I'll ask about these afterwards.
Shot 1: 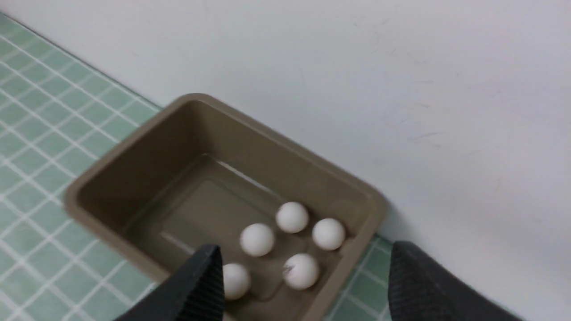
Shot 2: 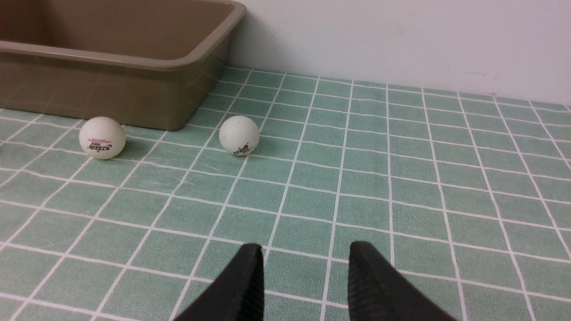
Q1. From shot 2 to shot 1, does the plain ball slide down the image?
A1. yes

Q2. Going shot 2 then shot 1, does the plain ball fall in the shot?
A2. yes

